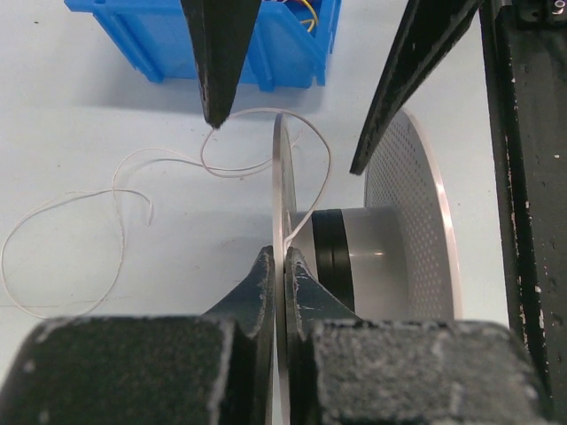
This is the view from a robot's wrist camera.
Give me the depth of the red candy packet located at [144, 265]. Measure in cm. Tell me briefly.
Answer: I can't answer that: there isn't a red candy packet in the photo.
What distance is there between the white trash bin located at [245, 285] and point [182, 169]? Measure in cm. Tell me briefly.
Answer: I don't see a white trash bin.
